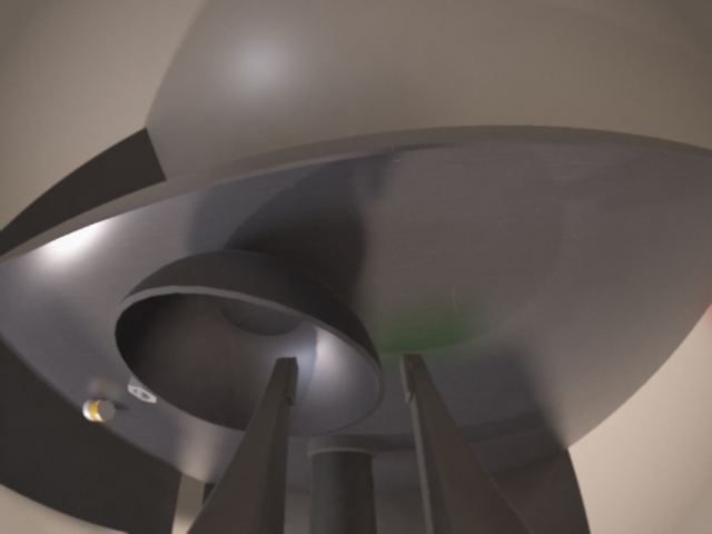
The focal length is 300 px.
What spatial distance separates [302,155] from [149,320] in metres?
0.119

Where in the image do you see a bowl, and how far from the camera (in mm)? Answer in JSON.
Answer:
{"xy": [244, 342], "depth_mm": 188}

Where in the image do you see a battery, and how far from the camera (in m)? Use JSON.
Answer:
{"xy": [99, 409], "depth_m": 0.285}

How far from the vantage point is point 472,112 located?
2.896ft

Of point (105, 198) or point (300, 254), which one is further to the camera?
point (105, 198)

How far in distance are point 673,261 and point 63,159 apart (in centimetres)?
182.4

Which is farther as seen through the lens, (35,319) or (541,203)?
(35,319)

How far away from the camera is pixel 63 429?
394 millimetres

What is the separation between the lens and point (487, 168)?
0.123 m

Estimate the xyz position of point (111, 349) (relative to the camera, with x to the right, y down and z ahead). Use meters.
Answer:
(-0.234, 0.079, 0.215)

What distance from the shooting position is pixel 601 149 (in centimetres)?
11.2

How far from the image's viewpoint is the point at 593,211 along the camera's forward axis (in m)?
0.136

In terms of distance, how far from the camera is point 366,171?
4.89 inches

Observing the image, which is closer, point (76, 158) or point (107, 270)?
point (107, 270)

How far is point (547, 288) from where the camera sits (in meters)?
0.174

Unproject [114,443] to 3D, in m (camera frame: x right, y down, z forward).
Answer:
(-0.668, 0.487, 0.539)

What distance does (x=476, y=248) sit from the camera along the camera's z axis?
0.498 ft

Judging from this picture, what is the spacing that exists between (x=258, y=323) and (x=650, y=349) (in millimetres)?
496

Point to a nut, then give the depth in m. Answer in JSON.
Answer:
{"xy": [141, 395], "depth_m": 0.242}

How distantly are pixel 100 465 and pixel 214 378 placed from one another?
0.780m
